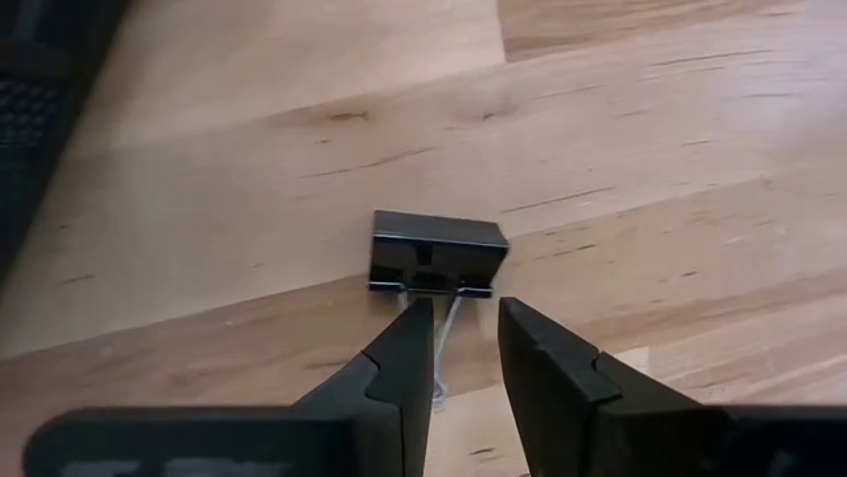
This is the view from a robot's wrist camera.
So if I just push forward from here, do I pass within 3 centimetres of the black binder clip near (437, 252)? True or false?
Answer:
True.
